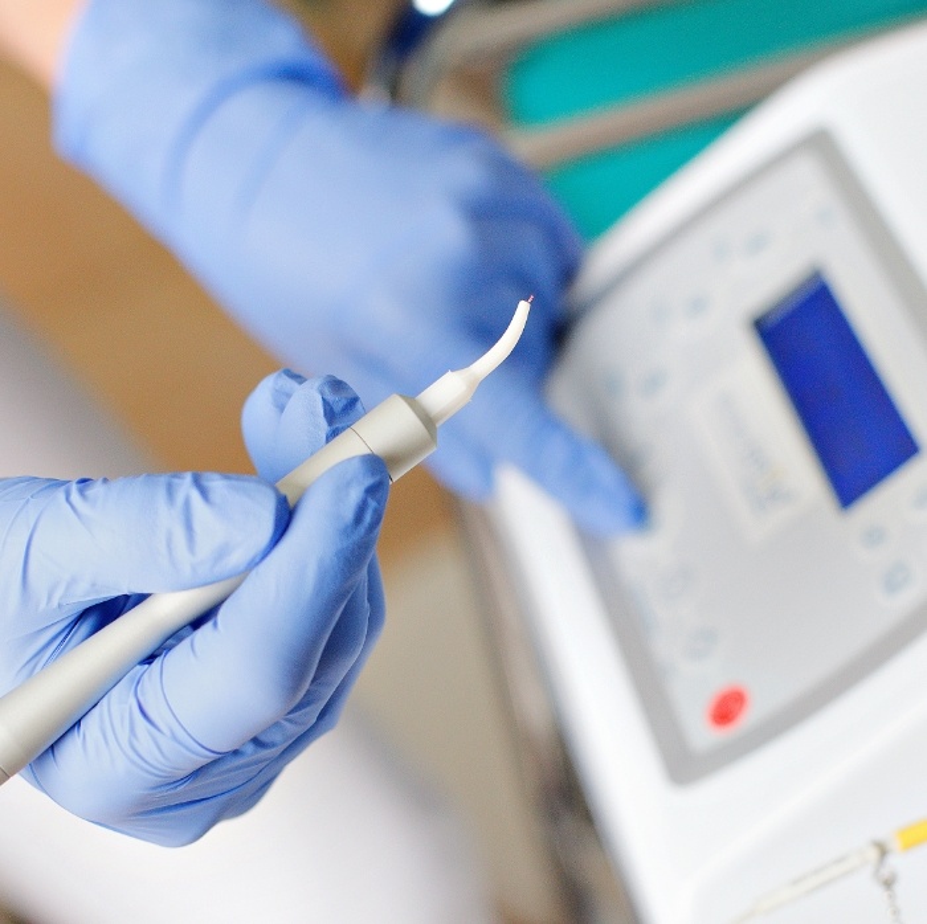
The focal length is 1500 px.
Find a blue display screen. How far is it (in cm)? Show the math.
Pixel: (836, 389)
Edge pixels: (791, 294), (878, 482)
Size in the image = sqrt((878 - 791)**2 + (482 - 294)**2) = 207 px
Actual size ~ 7.0 cm
Depth = focal length * actual size / size in the image = 1500 * 7.0 / 207 = 50.7 cm
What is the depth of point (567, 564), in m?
0.57
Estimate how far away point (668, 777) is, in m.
0.50
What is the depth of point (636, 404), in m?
0.57
